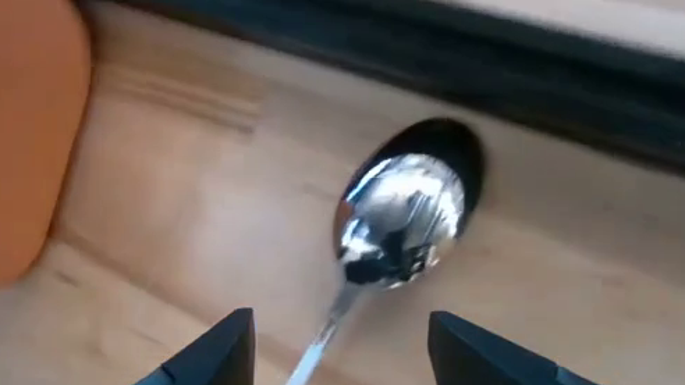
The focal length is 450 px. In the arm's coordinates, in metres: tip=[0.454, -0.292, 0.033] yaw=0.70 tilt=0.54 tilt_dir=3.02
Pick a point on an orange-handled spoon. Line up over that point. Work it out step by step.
Orange-handled spoon: at (393, 230)
Going straight down, the gripper lands at: (382, 314)
Gap right in the image ≈ 0.007 m
Gap up in the image ≈ 0.023 m
Image right, in the arm's axes = (cos(yaw), sin(yaw)) = (cos(0.70), sin(0.70)) = (0.765, 0.644)
Image up, in the arm's axes = (-sin(yaw), cos(yaw)) = (-0.644, 0.765)
Move = gap right · image right + gap up · image up = 0.007 · (0.765, 0.644) + 0.023 · (-0.644, 0.765) = (-0.009, 0.022) m
Target = tip + move = (0.454, -0.292) + (-0.009, 0.022) = (0.445, -0.270) m
Distance to move = √((-0.009)² + 0.022²) = 0.024 m
Lined up to begin with (within 0.02 m)? 0.024 ≥ 0.02, so no
